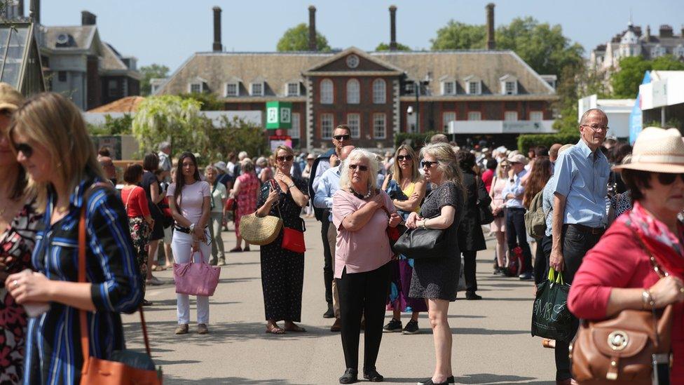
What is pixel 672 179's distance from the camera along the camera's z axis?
362 centimetres

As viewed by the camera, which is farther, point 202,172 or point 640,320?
point 202,172

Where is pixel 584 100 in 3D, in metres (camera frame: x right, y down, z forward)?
(8.87, -3.36, 37.44)

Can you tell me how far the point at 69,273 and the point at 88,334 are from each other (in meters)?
0.22

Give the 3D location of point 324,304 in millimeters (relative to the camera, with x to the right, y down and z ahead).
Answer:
(-221, 1381, 12672)

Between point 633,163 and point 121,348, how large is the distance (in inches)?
77.0

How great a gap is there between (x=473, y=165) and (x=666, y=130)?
9.83m

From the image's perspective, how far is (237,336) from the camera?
10297 mm

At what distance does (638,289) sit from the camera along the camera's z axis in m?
3.47

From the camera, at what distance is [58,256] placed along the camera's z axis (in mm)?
3547

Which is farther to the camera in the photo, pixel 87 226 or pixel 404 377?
pixel 404 377

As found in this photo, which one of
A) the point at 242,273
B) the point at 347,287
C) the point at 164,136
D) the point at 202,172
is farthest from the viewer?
the point at 164,136

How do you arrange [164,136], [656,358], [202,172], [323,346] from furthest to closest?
[164,136] > [202,172] > [323,346] > [656,358]

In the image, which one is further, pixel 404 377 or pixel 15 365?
pixel 404 377

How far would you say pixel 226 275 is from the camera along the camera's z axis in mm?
16531

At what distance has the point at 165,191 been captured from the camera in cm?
1609

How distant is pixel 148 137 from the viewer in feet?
126

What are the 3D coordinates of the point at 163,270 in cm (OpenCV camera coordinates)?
(-304, 133, 1744)

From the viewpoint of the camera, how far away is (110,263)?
3.53 m

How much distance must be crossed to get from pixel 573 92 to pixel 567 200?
241 feet

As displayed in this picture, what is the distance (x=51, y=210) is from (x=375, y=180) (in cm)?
474

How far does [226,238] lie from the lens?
2522 centimetres

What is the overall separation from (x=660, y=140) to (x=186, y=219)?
7.56m
